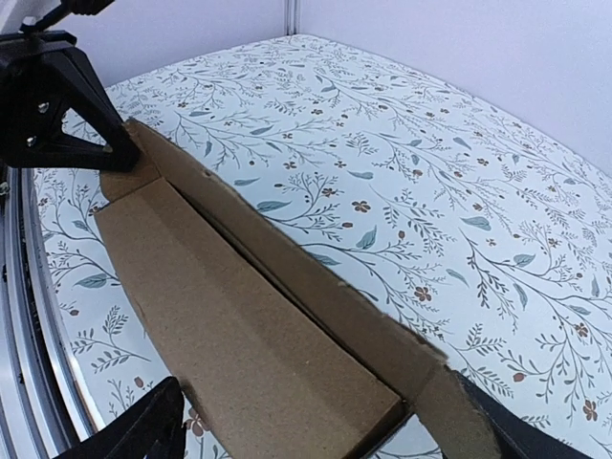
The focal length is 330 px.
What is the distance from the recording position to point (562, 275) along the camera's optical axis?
0.25 m

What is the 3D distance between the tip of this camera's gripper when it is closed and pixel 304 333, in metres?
0.02

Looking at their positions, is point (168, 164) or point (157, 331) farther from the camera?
point (168, 164)

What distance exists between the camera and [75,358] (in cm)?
18.5

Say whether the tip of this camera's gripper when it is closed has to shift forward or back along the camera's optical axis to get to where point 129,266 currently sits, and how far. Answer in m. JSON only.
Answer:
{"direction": "forward", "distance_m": 0.039}

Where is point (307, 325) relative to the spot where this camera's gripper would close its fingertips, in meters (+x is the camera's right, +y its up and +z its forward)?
(-0.001, 0.020, 0.011)

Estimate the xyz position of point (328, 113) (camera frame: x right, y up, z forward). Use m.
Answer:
(0.030, 0.159, 0.437)

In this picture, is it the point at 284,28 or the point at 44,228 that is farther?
the point at 284,28

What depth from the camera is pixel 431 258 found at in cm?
26.5

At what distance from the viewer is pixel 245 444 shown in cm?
7.9

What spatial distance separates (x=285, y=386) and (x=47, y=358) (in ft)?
0.78

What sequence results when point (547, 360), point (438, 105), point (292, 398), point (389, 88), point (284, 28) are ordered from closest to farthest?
point (292, 398)
point (547, 360)
point (438, 105)
point (389, 88)
point (284, 28)

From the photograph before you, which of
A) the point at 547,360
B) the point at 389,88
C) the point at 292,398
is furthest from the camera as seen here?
the point at 389,88

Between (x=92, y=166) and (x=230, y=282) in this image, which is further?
(x=92, y=166)

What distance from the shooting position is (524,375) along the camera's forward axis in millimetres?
188

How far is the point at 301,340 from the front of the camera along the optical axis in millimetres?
100

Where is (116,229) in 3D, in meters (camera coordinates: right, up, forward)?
(-0.099, -0.001, 0.149)

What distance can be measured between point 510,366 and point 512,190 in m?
0.23

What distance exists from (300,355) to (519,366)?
0.20 m

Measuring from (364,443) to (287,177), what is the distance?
281mm

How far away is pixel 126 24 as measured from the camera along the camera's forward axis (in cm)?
51.4

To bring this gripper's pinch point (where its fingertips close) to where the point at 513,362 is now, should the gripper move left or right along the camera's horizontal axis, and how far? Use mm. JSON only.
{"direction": "right", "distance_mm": 154}

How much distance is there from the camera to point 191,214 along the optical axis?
0.15 meters

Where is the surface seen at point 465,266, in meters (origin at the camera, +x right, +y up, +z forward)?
(0.137, -0.034, 0.260)

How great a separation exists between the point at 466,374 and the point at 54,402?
304 mm

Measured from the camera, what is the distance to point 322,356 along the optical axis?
9.6 cm

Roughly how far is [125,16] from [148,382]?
0.68 metres
